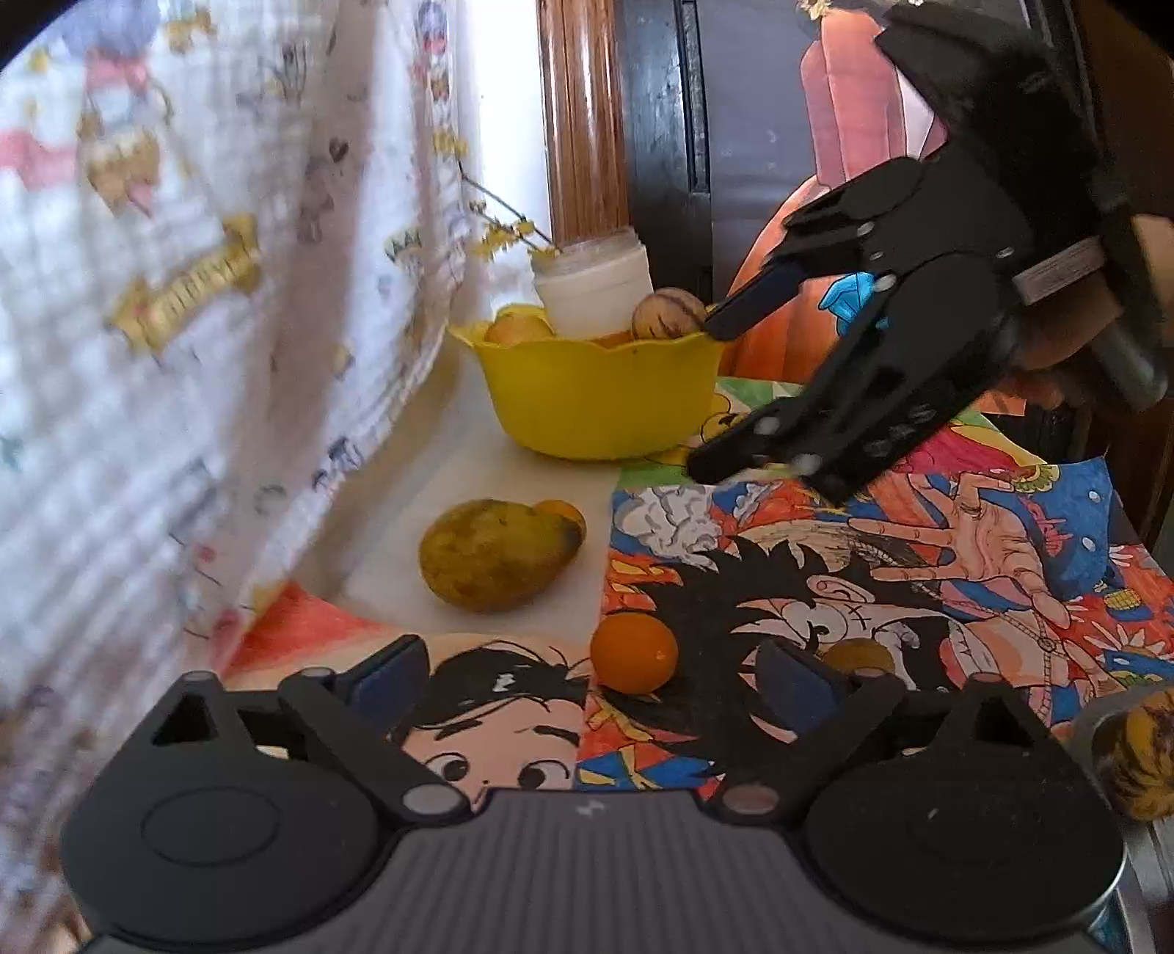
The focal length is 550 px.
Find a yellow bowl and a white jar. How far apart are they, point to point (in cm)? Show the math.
Yellow bowl: pixel (569, 398), depth: about 34.4 cm
White jar: pixel (593, 286), depth: about 33.4 cm
Offset in the image plane: about 7.6 cm
Depth offset = 34.4 - 33.4 = 1.0 cm
Straight-line distance = sqrt(offset in the image plane^2 + depth offset^2) = sqrt(7.6^2 + 1.0^2) = 7.7 cm
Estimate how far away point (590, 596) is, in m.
0.259
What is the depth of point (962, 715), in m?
0.071
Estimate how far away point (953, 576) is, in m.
0.248
